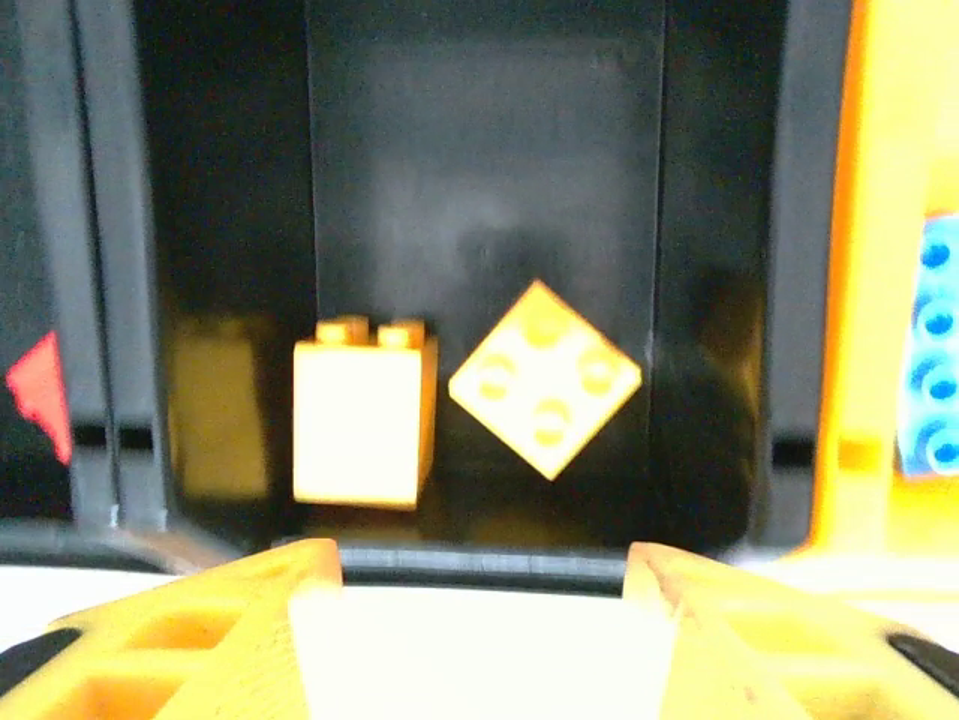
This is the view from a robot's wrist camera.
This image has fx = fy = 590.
<question>Does shifting the gripper leftward increase its distance from the yellow brick seen at (x=544, y=381)?</question>
<answer>Yes.</answer>
<question>Is the blue block seen at (x=926, y=423) located at a straight-line distance greater than 2 inches from the gripper's fingertips?</question>
<answer>Yes.</answer>
